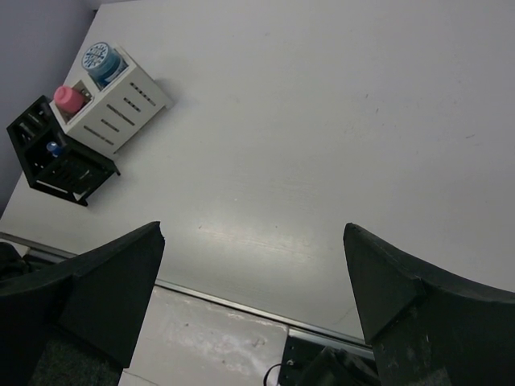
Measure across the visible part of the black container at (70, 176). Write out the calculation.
True size ≈ 20.9 cm
Edges: (16, 119), (91, 193)
Apparent size = √((91 - 16)² + (193 - 119)²) = 105 px
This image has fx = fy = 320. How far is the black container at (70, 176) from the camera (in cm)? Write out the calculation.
Depth = focal length · true size / apparent size = 320 · 20.9 / 105 = 63.7 cm
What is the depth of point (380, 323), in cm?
10.3
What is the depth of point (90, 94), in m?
0.635
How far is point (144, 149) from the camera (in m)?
0.687
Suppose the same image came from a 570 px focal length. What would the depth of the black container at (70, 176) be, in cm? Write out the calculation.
Depth = focal length · true size / apparent size = 570 · 20.9 / 105 = 113.5 cm
